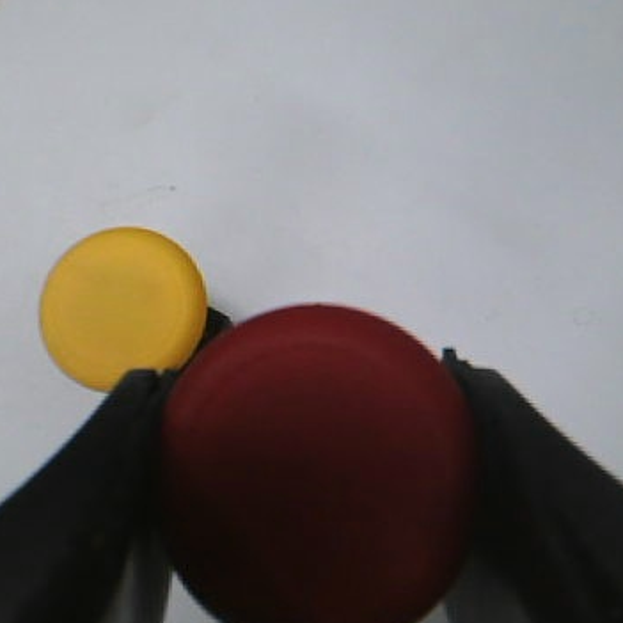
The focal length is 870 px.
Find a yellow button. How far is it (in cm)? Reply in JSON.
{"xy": [123, 306], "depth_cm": 19.3}
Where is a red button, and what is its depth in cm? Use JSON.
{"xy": [322, 453], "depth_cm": 10.0}
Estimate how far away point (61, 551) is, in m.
0.074
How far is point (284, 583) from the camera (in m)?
0.098
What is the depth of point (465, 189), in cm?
27.8
